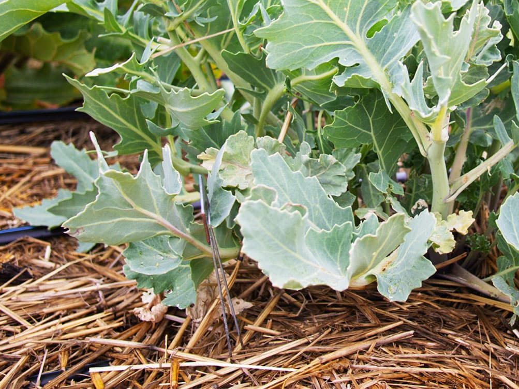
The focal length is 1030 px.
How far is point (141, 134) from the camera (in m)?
1.008
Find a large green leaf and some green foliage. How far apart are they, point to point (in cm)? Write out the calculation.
Large green leaf: at (325, 236), depth ≈ 80.1 cm
Green foliage: at (379, 77), depth ≈ 86.6 cm
Offset across the image ≈ 13.0 cm
Depth offset = 86.6 - 80.1 = 6.5 cm
Distance = √(offset across the image² + depth offset²) = √(13.0² + 6.5²) = 14.5 cm
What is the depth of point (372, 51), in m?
0.887
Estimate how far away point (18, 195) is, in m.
1.261
